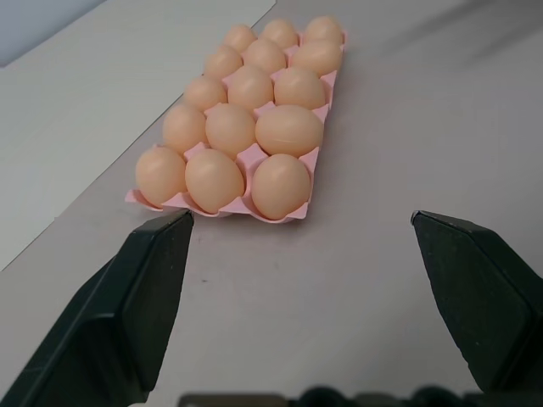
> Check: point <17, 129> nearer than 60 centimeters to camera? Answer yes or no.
Yes.
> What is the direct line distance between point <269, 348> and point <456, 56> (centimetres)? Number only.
30
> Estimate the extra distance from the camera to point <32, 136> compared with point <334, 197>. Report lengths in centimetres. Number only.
15
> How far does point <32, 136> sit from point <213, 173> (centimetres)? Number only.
30
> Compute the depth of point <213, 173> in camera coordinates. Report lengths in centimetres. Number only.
22
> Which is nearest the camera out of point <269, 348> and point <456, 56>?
point <269, 348>
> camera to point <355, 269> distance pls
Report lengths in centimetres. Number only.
20
